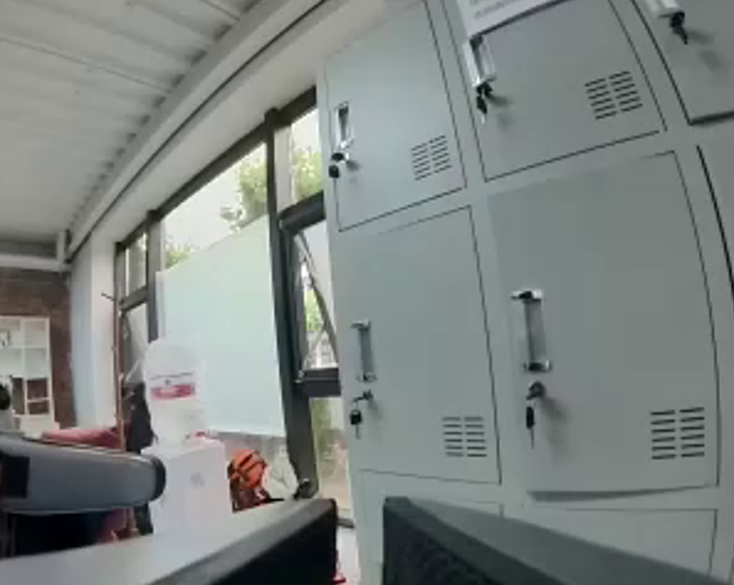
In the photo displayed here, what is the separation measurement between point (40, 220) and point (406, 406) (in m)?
4.746

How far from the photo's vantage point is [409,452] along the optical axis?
587 mm

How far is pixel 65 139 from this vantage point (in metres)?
2.317

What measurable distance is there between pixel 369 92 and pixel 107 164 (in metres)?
3.170

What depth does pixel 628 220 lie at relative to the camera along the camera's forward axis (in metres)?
0.425

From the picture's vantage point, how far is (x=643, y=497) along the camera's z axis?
14.68 inches

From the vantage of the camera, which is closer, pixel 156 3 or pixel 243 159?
pixel 156 3

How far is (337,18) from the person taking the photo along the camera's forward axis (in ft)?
5.100

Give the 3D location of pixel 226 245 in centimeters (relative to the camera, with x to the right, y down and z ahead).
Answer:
(-95.9, -33.0, 245.1)

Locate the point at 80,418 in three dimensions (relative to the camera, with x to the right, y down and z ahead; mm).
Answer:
(-3294, 1402, 3477)

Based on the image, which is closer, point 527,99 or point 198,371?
point 527,99

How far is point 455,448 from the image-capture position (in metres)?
0.539

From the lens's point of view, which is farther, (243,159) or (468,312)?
(243,159)

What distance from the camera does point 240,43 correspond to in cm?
170.8

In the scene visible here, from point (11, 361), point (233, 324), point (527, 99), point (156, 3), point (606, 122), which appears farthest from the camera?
point (11, 361)

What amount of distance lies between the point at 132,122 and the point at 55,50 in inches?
33.47

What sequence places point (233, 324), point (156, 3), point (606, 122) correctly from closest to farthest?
point (606, 122) → point (156, 3) → point (233, 324)

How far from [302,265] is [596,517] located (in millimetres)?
1877

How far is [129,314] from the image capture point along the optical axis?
3.379 meters

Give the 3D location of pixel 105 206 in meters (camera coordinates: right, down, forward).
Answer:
(-2.487, -0.866, 3.096)

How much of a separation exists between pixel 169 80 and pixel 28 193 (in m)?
2.111

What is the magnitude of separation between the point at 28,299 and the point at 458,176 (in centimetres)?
488.3

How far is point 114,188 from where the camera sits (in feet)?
9.335
